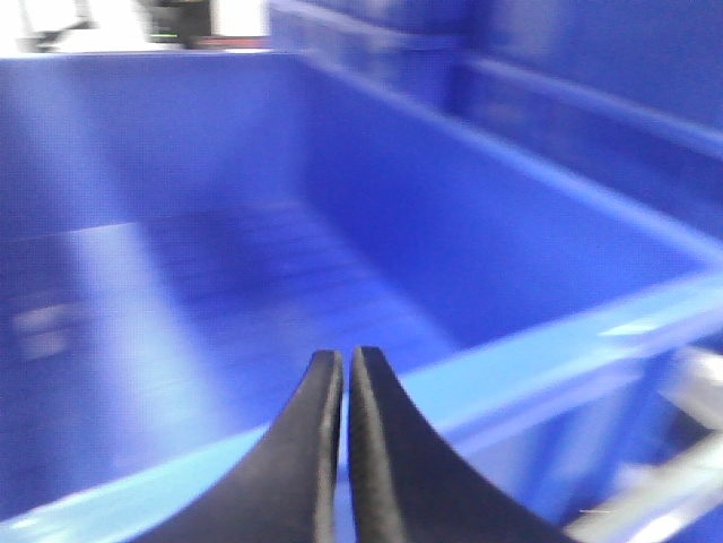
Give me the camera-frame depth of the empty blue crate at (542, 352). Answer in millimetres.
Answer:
201 mm
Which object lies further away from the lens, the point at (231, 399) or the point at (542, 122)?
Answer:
the point at (542, 122)
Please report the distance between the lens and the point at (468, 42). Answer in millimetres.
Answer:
743 mm
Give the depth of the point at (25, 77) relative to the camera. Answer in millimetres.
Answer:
462 mm
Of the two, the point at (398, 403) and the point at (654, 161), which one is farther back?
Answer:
the point at (654, 161)
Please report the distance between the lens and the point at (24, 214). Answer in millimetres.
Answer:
515 mm
